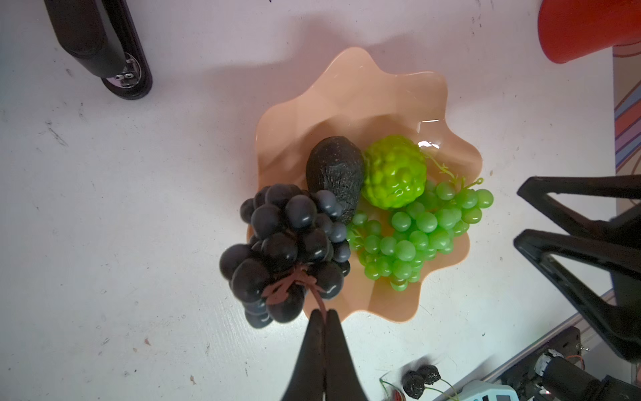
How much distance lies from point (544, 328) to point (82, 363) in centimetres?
68.8

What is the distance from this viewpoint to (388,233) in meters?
0.243

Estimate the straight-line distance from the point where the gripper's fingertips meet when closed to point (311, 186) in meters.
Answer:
0.140

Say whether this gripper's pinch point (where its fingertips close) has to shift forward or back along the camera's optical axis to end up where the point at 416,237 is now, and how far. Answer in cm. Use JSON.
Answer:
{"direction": "forward", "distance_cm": 12.3}

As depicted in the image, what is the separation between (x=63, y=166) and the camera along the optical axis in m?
0.197

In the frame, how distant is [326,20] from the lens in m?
0.250

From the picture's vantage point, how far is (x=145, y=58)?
205 millimetres

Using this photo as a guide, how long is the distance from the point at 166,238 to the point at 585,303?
0.323 meters

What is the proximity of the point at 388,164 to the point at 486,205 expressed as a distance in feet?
0.365

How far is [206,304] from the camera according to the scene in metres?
0.243

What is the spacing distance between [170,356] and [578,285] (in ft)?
1.137

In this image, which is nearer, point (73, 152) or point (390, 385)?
point (73, 152)

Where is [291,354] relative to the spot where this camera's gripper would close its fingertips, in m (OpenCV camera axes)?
(-0.037, 0.131, 0.185)

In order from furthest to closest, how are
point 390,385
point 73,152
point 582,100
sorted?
point 582,100
point 390,385
point 73,152

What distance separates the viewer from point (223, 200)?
0.238 m

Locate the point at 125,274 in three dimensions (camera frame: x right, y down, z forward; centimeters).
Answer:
(-19.2, 7.0, 21.9)

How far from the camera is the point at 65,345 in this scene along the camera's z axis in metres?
0.211

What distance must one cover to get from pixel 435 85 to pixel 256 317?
0.245 m

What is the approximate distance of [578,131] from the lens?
15.47 inches

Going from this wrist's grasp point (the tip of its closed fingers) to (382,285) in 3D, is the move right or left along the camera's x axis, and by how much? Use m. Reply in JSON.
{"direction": "right", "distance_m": 0.070}

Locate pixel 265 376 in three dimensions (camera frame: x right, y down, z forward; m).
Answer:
(-0.068, 0.202, 0.271)

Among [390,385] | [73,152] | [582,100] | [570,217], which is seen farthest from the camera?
[582,100]

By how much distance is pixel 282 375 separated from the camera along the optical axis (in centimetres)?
27.8

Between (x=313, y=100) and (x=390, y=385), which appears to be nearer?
(x=313, y=100)

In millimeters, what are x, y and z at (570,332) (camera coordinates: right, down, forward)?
(480, 246, 434)

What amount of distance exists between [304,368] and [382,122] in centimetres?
24.1

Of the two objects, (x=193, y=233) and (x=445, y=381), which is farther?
(x=445, y=381)
